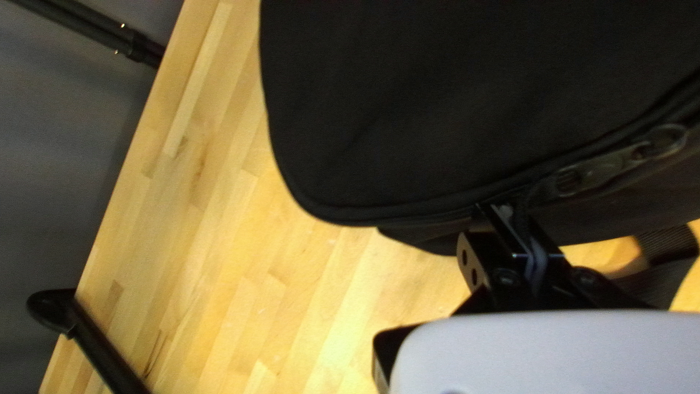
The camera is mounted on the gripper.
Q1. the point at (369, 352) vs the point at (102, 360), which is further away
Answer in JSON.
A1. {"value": "point at (102, 360)"}

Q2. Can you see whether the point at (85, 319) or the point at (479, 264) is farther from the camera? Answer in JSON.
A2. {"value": "point at (85, 319)"}

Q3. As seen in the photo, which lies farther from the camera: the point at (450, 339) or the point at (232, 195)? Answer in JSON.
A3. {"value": "point at (232, 195)"}

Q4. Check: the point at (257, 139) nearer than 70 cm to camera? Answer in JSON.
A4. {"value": true}

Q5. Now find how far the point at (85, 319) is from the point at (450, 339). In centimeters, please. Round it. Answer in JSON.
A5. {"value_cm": 57}

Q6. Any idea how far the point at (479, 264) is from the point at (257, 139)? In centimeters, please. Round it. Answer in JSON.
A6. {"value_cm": 31}

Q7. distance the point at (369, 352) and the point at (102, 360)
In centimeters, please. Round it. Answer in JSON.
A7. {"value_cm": 34}

